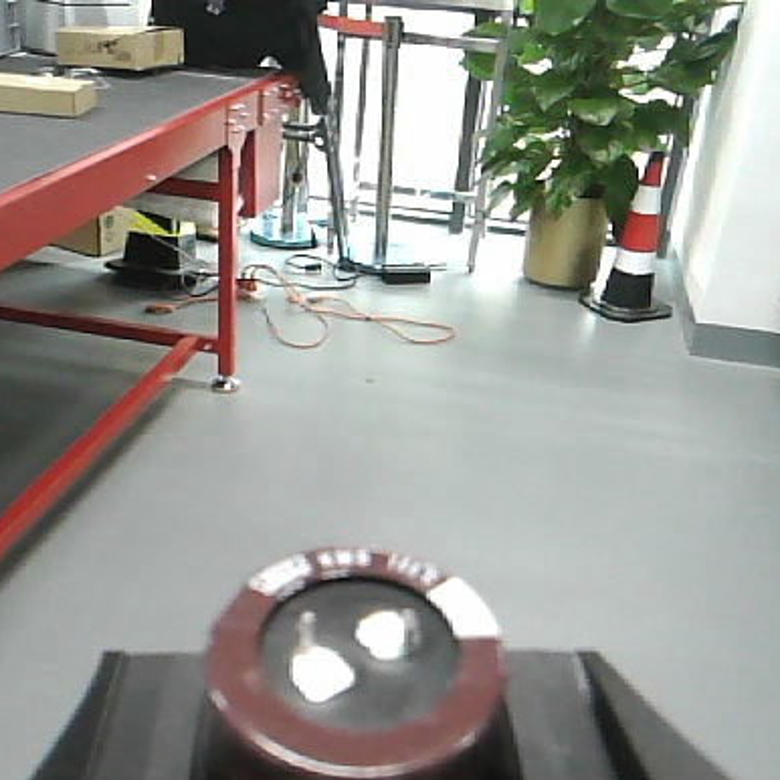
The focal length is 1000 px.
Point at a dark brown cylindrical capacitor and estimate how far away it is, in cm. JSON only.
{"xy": [356, 675], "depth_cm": 9.5}
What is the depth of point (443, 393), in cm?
271.9
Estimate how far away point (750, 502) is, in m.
2.306
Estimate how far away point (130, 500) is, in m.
2.165
